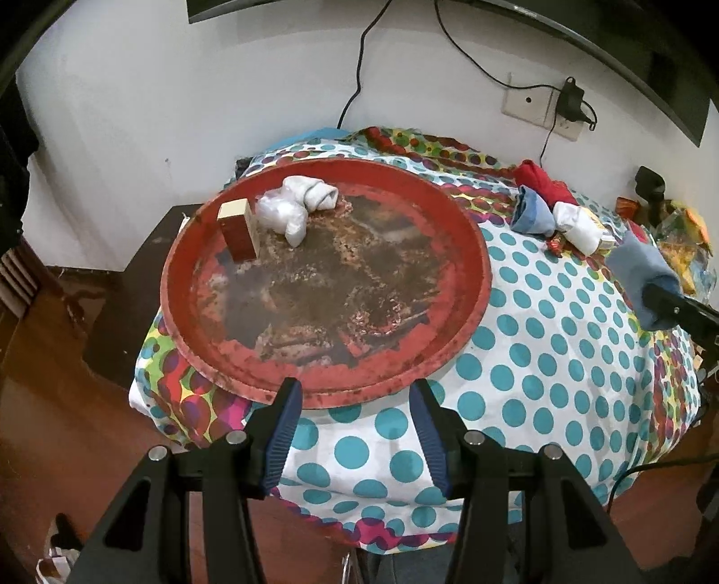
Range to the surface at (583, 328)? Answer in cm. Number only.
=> 23.3
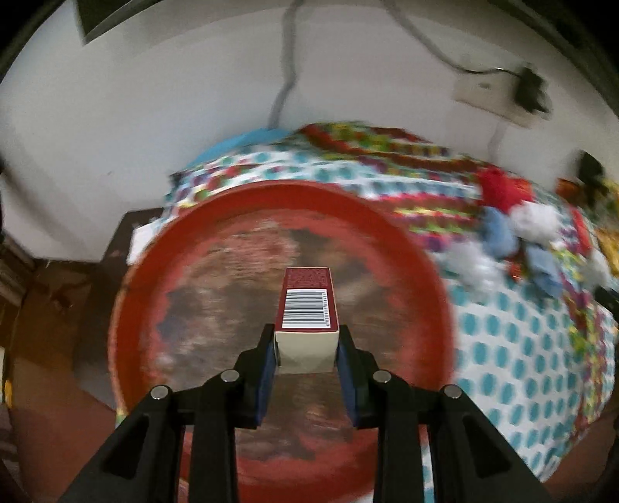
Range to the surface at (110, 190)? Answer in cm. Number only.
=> 46.5
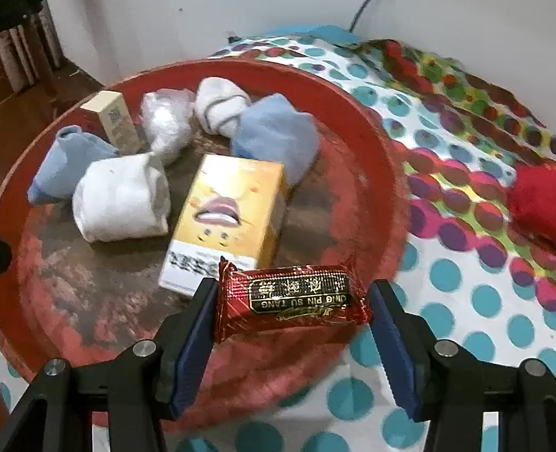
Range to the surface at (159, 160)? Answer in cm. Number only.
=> 20.9
